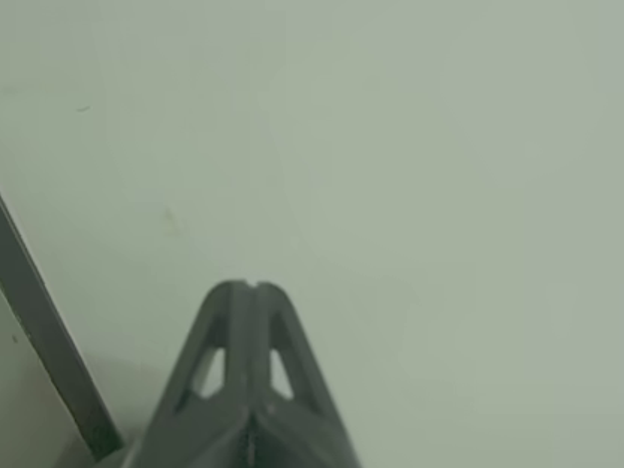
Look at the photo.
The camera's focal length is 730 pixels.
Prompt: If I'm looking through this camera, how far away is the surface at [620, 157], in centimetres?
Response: ~44.4 centimetres

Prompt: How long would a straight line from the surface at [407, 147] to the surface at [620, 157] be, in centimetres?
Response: ~12.1 centimetres

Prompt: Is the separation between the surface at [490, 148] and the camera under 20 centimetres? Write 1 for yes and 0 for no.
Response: 0

